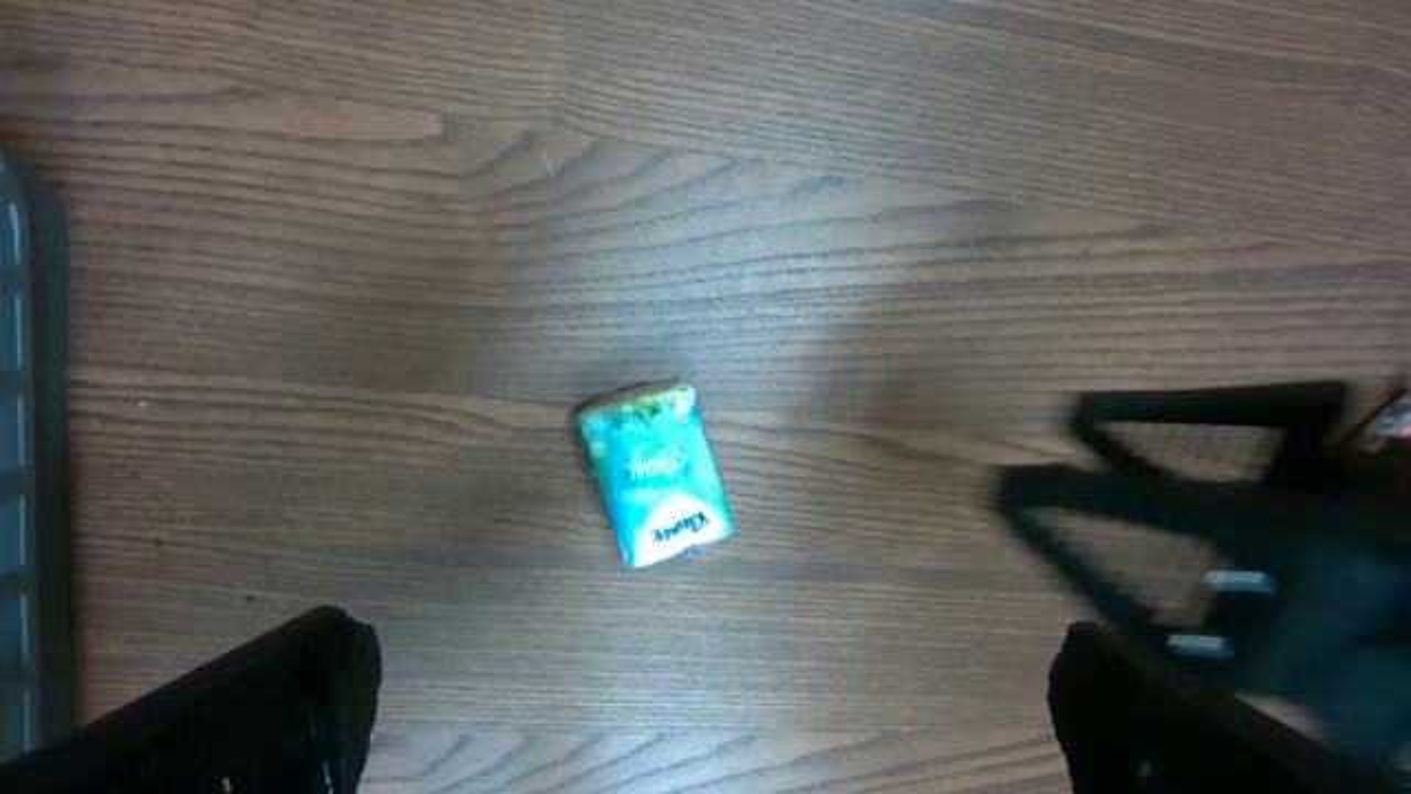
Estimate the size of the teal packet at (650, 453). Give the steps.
Physical size ≈ 7.7 cm
Edge pixels: (631, 387), (679, 552)
Size in pixels = √((679 - 631)² + (552 - 387)²) = 172 px
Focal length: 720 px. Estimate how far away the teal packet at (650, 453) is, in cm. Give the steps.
Depth = focal length · physical size / size in pixels = 720 · 7.7 / 172 = 32.2 cm
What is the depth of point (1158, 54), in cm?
36.8
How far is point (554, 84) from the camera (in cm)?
31.8
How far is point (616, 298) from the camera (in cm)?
33.2
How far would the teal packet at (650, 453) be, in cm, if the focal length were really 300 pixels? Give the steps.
Depth = focal length · physical size / size in pixels = 300 · 7.7 / 172 = 13.4 cm
